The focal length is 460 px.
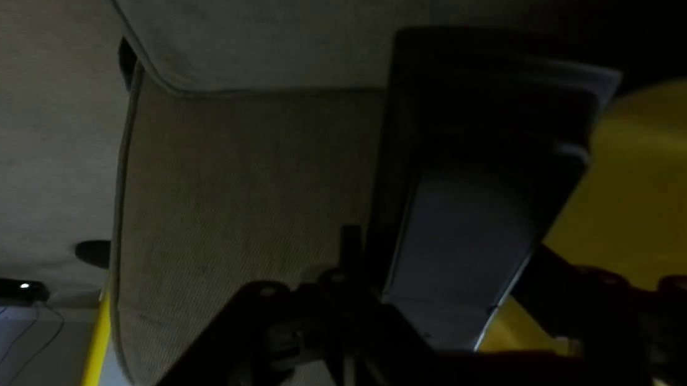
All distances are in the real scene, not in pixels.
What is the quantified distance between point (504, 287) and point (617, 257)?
0.350 feet

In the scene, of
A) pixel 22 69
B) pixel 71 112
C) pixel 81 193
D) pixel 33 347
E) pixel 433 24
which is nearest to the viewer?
pixel 433 24

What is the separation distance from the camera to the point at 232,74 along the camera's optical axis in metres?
0.405

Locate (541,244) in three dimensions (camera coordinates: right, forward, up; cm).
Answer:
(6.1, 14.0, -1.6)

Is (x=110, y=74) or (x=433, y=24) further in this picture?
(x=110, y=74)

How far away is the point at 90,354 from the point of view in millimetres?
1687

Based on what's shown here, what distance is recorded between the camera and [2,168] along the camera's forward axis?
4.620 feet

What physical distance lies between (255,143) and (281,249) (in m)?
0.105

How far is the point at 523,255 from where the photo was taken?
0.129m

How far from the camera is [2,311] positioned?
8.359ft

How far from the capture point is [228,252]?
0.402m

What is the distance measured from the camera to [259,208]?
410mm

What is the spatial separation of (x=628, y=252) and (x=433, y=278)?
4.90 inches

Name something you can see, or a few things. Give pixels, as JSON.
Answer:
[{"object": "remote", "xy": [468, 231]}]

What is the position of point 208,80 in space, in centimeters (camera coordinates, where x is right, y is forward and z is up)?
(-12.2, 41.3, 10.1)

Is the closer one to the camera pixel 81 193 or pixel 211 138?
pixel 211 138

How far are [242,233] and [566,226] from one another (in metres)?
0.267

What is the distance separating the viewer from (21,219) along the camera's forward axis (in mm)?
1744
